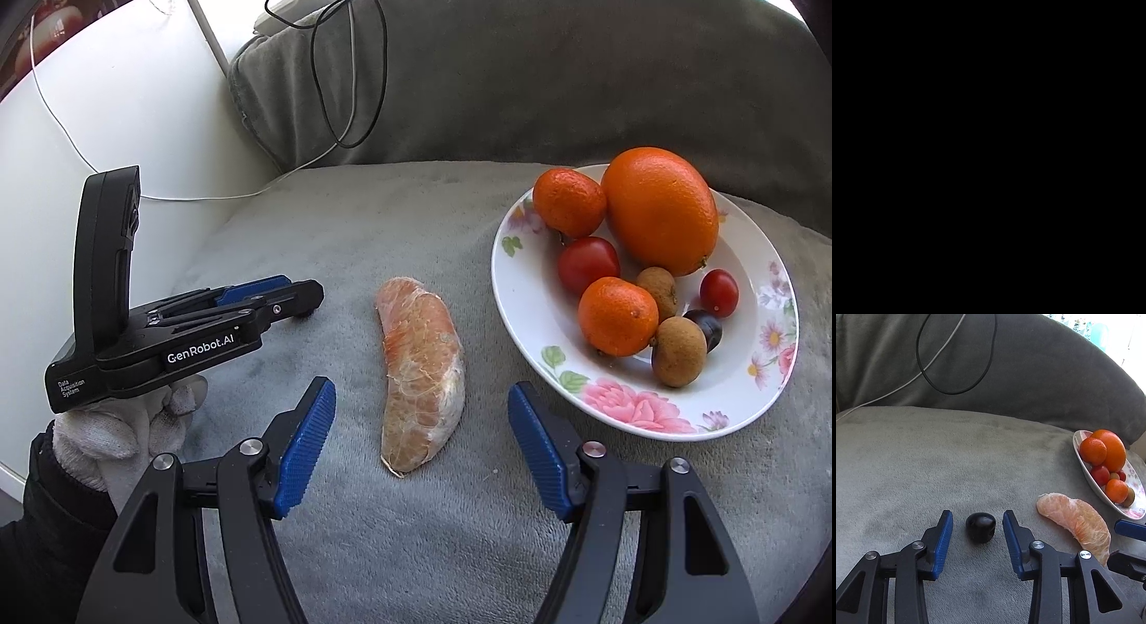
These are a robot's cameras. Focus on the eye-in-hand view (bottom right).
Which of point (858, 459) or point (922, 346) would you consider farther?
point (922, 346)

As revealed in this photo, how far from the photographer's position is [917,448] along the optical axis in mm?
164

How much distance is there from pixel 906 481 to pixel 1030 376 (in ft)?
0.784

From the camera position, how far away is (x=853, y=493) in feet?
0.353

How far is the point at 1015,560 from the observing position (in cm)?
7.6

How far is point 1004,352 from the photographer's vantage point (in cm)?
19.4

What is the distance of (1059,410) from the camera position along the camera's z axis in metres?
0.292

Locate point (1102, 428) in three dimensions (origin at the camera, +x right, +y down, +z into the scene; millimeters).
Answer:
(291, -107, 335)

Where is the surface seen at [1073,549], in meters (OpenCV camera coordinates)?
(0.083, 0.078, 0.130)

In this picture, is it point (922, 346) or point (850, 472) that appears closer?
point (850, 472)

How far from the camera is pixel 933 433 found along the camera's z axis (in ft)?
0.608

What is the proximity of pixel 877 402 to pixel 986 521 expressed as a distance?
25.4 cm

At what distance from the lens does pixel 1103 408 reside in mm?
291

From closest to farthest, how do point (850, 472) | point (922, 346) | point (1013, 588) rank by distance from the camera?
point (1013, 588) → point (850, 472) → point (922, 346)

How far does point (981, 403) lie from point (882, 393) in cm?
16.9

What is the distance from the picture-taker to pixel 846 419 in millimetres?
162

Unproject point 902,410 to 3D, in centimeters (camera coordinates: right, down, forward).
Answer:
(-12.8, -8.8, 20.2)

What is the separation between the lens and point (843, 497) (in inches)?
3.97

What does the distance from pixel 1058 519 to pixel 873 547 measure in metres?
0.161

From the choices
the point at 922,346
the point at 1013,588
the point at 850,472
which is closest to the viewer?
the point at 1013,588

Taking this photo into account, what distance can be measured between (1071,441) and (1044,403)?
8.7 cm

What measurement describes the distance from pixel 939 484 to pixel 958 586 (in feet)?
0.297

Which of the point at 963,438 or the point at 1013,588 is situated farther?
the point at 963,438
